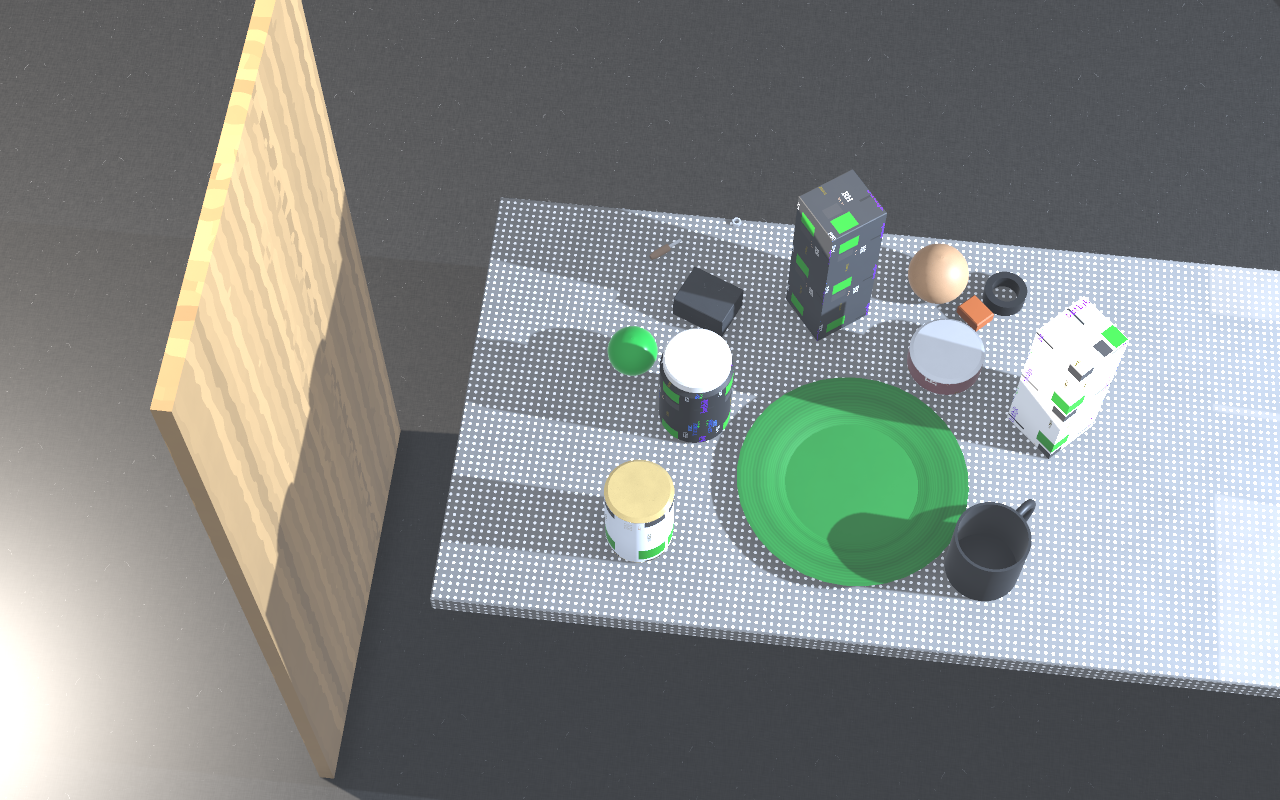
Operator: What distance is there between point x=980, y=244 and the can @ x=945, y=356? Report lengths in metres.
Robot: 0.18 meters
Operator: What distance is there between the plate @ x=852, y=481 and the ball @ x=938, y=273? Report lengths in metres.
Robot: 0.26 meters
Operator: What distance is there between point x=929, y=300 and point x=233, y=210? Report lengths in metres.
Robot: 0.81 meters
Operator: What distance is there between point x=877, y=659 and point x=801, y=256? Report lengths in metres.
Robot: 0.83 meters
Operator: What distance is there between point x=579, y=263 and point x=75, y=781? Report lengths in metres.
Robot: 1.06 meters
Operator: What's the camera depth reading for point x=929, y=300? Report lengths in metres.
Robot: 2.30 meters
Operator: What's the depth to the can @ x=945, y=356? Report lengths in metres.
Robot: 2.26 meters
Operator: Would you say the plate @ x=852, y=481 is behind point x=877, y=659, depth-wise, from the camera's view? (yes/no)
Robot: No
